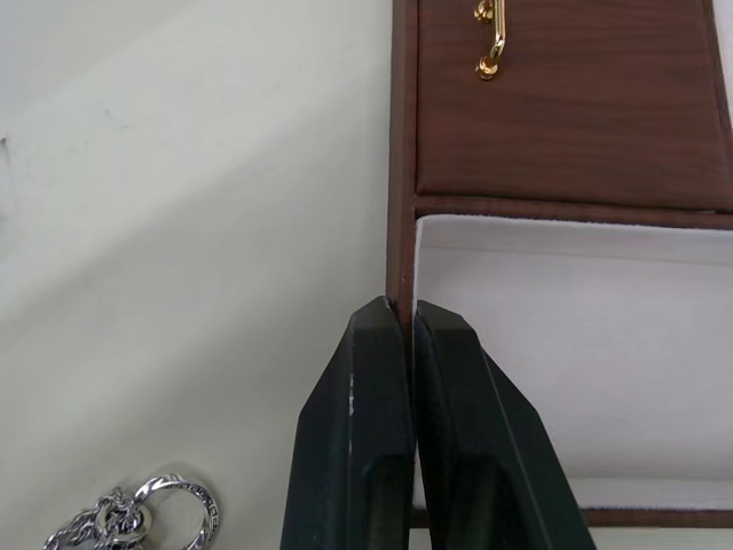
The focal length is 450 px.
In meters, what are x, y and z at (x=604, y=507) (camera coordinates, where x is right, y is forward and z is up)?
(0.045, 0.085, -0.045)

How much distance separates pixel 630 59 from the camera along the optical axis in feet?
0.338

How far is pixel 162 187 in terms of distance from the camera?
11.8cm

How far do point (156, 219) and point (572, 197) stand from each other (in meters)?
0.100

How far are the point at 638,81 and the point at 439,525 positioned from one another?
4.05 inches

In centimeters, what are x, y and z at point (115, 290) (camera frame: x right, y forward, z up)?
(-6.3, 11.2, -0.4)

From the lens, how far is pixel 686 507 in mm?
85

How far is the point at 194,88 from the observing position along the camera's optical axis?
0.125 meters

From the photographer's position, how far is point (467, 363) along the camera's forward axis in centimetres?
6.9

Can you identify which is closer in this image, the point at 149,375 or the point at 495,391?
the point at 495,391

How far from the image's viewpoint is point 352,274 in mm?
115

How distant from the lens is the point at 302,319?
0.375ft

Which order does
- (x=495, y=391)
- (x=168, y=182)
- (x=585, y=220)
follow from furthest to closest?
(x=168, y=182) → (x=585, y=220) → (x=495, y=391)

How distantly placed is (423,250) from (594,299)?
42mm

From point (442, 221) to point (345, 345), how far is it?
0.036m

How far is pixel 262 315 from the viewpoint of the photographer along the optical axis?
114 millimetres
